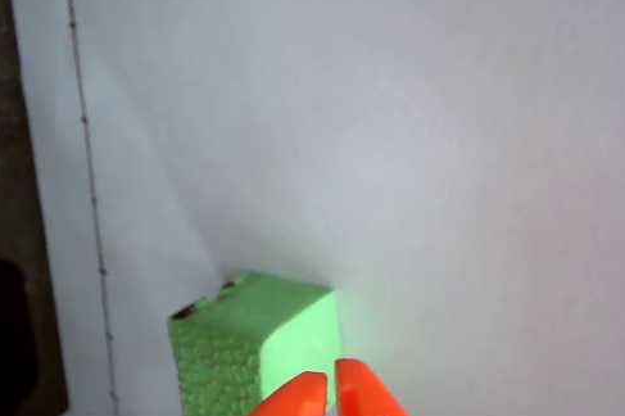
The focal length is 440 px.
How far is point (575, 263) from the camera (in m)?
0.082
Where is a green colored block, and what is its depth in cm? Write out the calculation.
Pixel: (268, 329)
Endpoints: (177, 365), (339, 338)
Apparent span = √((339 - 177)² + (365 - 338)²) = 164 px
Physical span ≈ 4.2 cm
Depth = focal length · physical span / apparent span = 440 · 4.2 / 164 = 11.3 cm
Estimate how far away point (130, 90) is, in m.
0.148
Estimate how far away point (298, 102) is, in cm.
11.0
